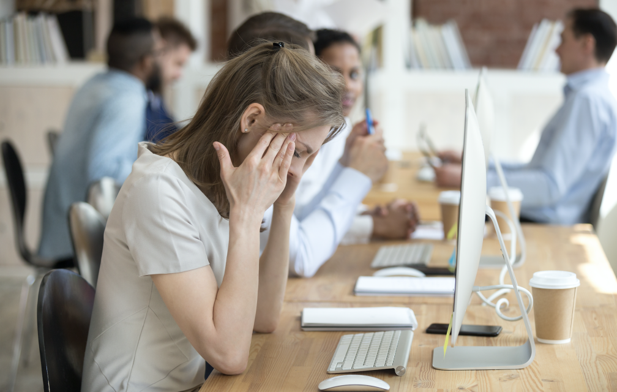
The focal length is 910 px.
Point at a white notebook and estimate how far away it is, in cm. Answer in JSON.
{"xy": [358, 319], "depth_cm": 175.8}
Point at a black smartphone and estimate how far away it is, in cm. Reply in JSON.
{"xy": [467, 329], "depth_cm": 171.0}
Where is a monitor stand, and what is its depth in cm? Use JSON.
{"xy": [490, 351], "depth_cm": 159.8}
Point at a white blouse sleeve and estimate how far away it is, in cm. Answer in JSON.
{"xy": [161, 226], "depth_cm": 151.7}
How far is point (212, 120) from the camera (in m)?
1.62
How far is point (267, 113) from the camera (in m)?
1.60
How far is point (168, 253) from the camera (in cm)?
150.5
